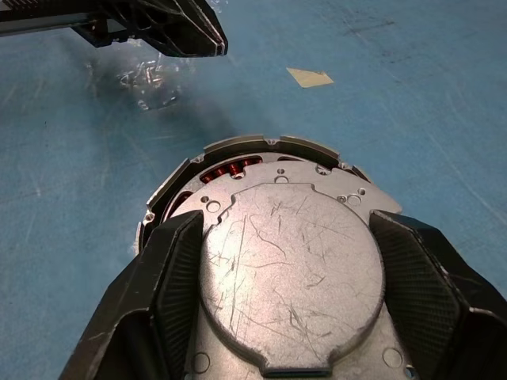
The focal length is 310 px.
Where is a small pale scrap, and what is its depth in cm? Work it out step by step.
Location: (306, 78)
Endpoints: (293, 77), (333, 81)
Apparent size = √((333 - 293)² + (81 - 77)²) = 40 px
Actual size ≈ 2.9 cm
Depth = focal length · actual size / apparent size = 310 · 2.9 / 40 = 22.5 cm
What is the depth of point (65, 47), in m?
0.252
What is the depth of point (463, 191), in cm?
16.6
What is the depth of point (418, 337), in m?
0.070
